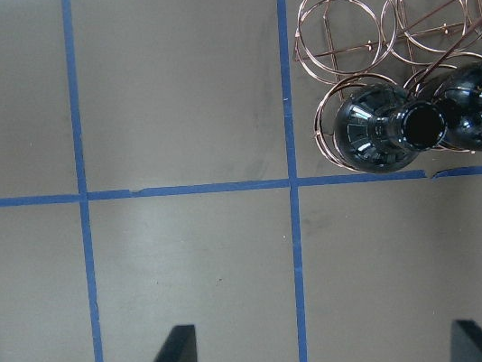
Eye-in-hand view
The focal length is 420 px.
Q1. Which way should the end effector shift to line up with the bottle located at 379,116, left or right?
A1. right

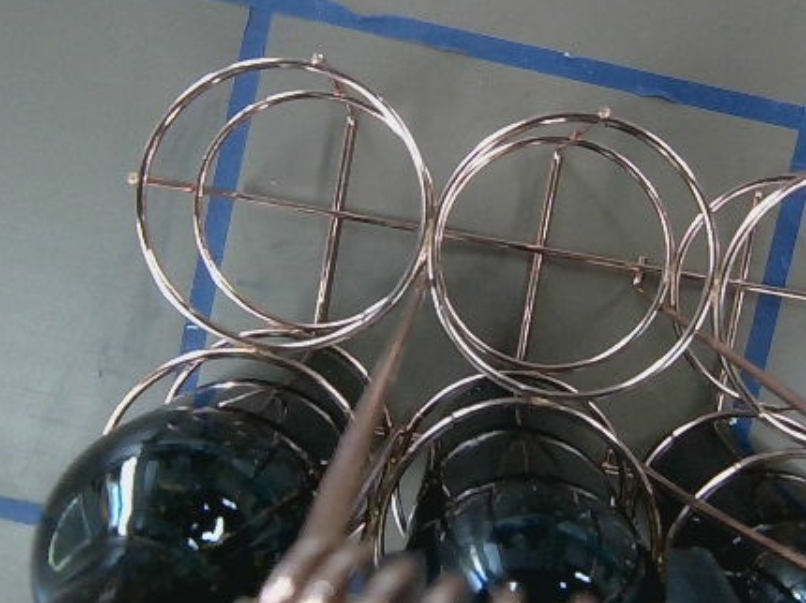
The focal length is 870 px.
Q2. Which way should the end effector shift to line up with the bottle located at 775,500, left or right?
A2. right

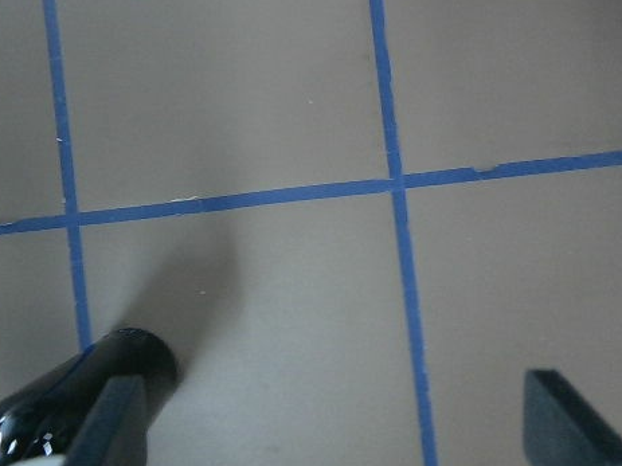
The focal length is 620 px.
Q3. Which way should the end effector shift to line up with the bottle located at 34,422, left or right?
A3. left

